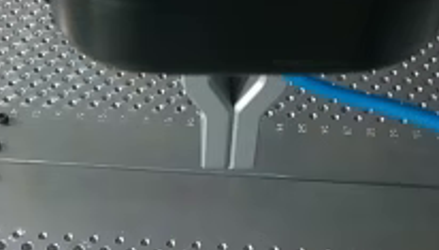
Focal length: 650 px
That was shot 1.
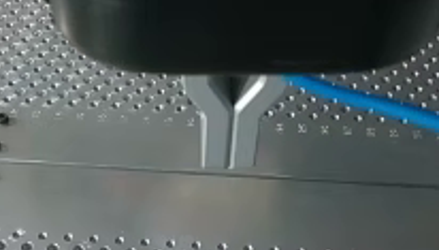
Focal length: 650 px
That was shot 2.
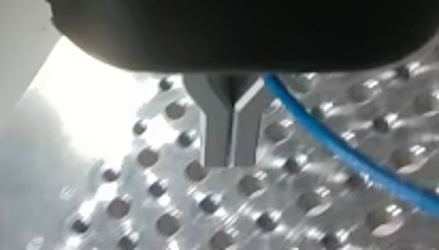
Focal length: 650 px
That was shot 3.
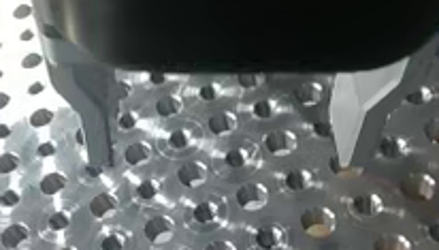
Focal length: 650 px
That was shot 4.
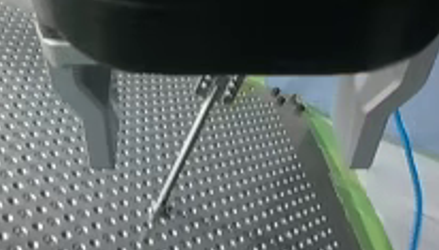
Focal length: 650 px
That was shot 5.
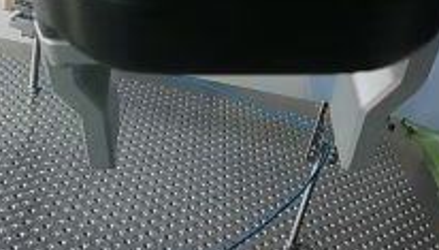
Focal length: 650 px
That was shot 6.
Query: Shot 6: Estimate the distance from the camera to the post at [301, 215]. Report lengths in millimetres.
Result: Roughly 666 mm.
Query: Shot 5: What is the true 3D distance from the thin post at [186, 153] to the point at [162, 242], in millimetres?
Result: Roughly 69 mm.
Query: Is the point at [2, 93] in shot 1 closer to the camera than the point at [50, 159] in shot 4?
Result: No.
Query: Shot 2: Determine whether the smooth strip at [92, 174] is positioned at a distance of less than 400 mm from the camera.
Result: No.
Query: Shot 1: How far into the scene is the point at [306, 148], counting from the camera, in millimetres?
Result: Roughly 565 mm.
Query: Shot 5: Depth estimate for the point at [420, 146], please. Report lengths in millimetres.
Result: Roughly 1068 mm.
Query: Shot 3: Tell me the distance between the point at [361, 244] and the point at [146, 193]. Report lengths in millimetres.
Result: Roughly 71 mm.
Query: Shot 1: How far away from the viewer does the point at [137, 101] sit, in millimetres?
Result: Roughly 589 mm.
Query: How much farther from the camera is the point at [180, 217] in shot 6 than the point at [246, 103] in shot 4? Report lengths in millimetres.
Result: 475 mm.
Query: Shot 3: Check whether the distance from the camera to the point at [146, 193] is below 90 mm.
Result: No.
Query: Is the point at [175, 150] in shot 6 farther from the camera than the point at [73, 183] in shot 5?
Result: Yes.
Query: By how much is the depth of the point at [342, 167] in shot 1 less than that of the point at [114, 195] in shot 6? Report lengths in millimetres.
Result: 135 mm.
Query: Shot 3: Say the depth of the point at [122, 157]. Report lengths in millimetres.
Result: Roughly 223 mm.
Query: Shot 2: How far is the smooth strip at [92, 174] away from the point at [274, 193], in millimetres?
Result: Roughly 151 mm.
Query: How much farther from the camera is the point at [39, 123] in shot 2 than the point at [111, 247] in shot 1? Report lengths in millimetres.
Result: 75 mm.
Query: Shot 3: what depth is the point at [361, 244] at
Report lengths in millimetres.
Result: Roughly 177 mm.
